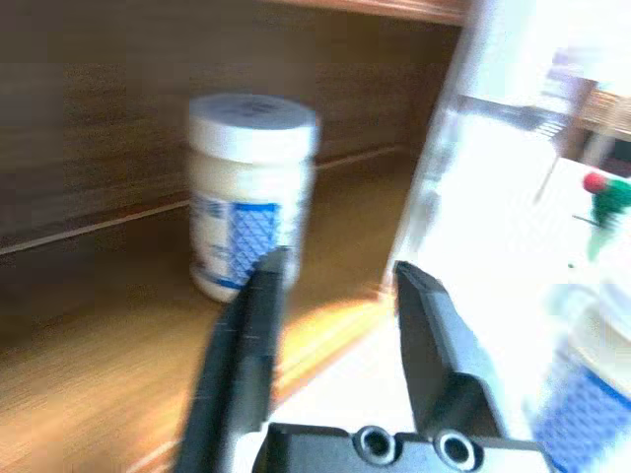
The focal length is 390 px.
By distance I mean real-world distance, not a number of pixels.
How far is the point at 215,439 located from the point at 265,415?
1.6 centimetres

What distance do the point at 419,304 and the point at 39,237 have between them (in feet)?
0.83

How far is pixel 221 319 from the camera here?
0.267ft

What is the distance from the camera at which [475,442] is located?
2.47 inches

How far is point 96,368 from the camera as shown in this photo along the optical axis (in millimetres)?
184

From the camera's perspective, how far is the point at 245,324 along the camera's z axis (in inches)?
3.02

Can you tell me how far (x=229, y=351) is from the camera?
0.07m

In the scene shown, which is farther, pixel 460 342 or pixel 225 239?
pixel 225 239

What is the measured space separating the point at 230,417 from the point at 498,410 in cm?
5.0

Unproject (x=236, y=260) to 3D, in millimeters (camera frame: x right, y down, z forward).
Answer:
(-42, 12, 206)

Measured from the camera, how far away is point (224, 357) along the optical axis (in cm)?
6.9

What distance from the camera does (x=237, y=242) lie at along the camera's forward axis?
20.0 cm

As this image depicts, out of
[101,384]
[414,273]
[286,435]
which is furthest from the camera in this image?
[101,384]

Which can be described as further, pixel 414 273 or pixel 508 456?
pixel 414 273

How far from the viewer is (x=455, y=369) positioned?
2.90 inches

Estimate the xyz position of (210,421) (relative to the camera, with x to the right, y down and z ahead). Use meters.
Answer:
(-0.016, 0.028, 0.058)

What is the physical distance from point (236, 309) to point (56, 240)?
9.33 inches

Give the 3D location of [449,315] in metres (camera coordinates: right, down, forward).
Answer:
(0.031, 0.018, 0.089)

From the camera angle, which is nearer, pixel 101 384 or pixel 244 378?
pixel 244 378

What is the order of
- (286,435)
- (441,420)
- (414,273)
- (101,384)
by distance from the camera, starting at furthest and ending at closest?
(101,384)
(414,273)
(441,420)
(286,435)

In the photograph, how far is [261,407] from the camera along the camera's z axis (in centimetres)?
6.8

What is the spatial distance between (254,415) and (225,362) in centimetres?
1.0
